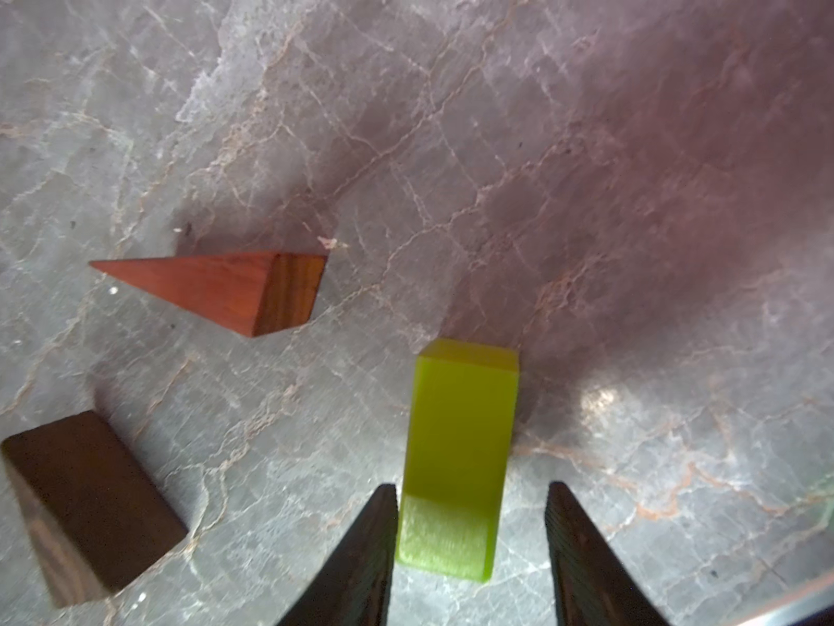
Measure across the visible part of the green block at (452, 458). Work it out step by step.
Real span ≈ 2.9 cm
Opposite edges: (406, 452), (506, 465)
Span in the image = sqrt((506 - 406)^2 + (465 - 452)^2) = 101 px
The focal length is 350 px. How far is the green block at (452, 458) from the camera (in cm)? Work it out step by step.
Distance = focal length * real span / span in the image = 350 * 2.9 / 101 = 10.0 cm
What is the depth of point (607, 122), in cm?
11.6
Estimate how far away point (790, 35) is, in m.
0.11
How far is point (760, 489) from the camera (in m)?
0.12
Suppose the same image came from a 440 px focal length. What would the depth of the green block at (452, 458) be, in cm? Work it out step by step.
Distance = focal length * real span / span in the image = 440 * 2.9 / 101 = 12.6 cm
